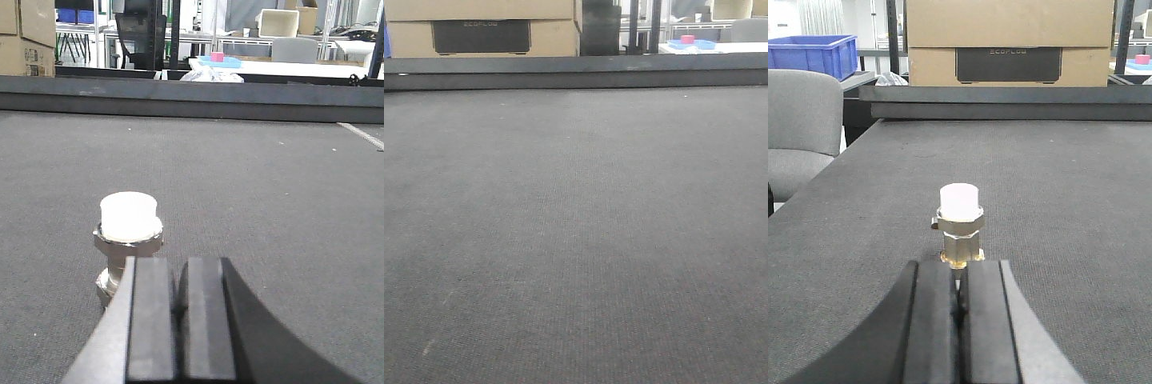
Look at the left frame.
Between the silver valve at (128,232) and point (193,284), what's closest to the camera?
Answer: Point (193,284).
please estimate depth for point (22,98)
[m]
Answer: 0.904 meters.
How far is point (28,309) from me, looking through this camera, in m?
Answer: 0.330 meters.
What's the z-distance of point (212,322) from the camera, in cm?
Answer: 8.6 centimeters.
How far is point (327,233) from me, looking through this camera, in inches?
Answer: 18.6 inches.
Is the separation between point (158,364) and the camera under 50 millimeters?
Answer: No.
